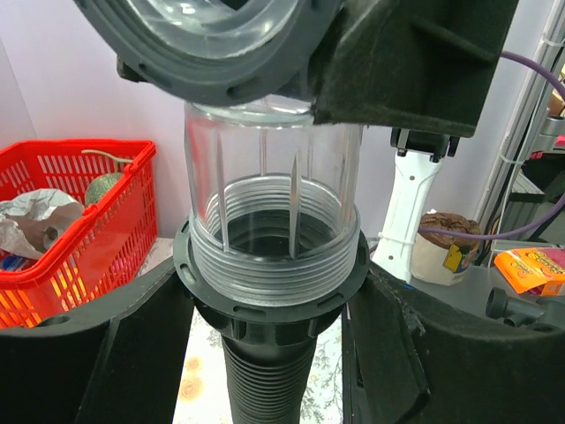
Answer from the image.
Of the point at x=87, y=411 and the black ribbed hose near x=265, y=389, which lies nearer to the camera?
the point at x=87, y=411
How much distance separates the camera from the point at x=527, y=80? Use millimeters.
605 millimeters
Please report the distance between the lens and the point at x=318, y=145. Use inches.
3.5 inches
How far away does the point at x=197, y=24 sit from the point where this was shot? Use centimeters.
6.9 centimeters
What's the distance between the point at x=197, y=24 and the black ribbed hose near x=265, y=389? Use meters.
0.129 meters
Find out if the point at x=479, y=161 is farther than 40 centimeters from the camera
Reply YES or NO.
YES
